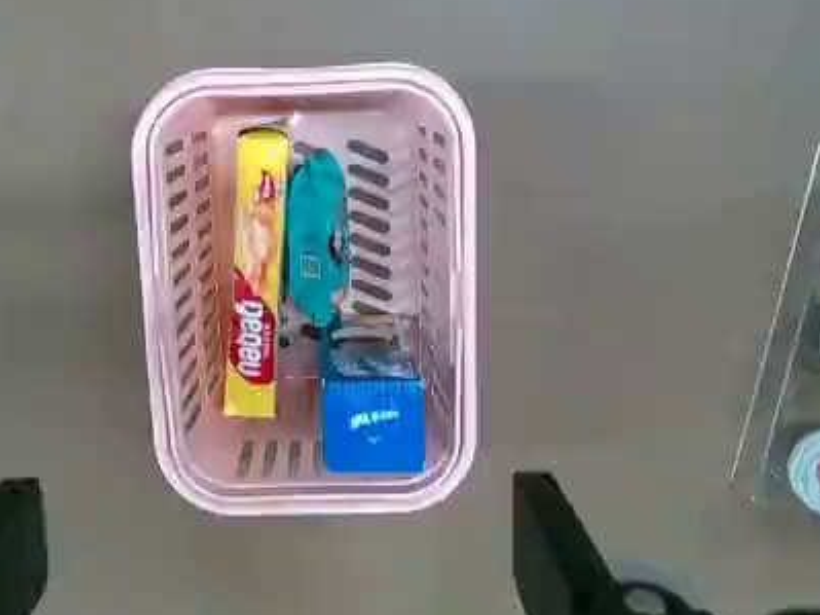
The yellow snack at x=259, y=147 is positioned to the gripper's left.
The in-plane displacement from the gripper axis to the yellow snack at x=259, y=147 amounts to 38 mm to the left and 47 mm up.
